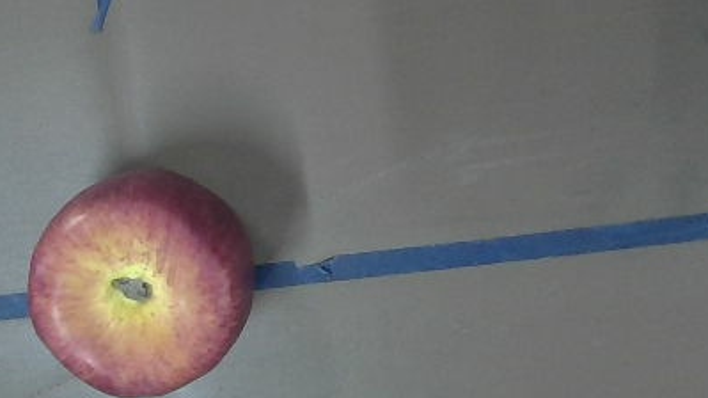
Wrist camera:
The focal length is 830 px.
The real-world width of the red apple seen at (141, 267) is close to 7.3 centimeters.
